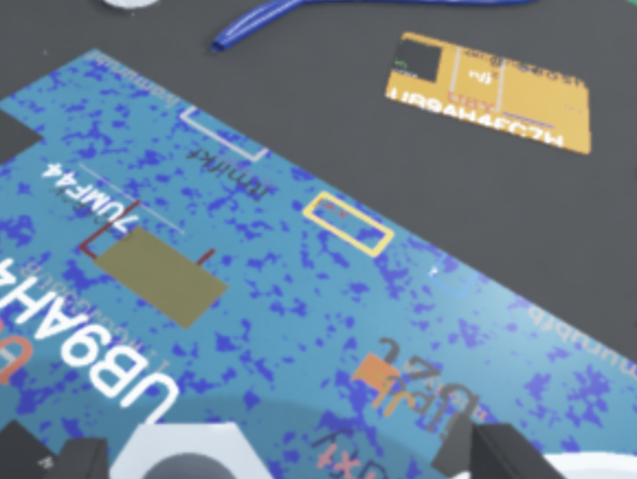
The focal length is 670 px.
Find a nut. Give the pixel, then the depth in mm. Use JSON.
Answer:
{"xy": [214, 473], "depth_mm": 154}

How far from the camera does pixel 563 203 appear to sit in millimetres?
268

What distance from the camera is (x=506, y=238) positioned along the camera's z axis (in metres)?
0.248

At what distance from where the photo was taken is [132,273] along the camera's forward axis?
202 mm

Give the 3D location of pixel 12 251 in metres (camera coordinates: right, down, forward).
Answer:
(-0.095, 0.004, 0.197)

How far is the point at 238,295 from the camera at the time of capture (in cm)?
20.5

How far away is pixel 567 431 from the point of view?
19.9cm

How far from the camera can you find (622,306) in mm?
238

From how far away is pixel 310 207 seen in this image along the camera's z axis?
0.776 feet

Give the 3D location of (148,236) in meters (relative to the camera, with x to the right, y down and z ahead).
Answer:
(-0.056, -0.001, 0.213)

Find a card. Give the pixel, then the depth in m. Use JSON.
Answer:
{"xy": [490, 93], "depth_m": 0.306}

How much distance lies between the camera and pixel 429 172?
26.4cm
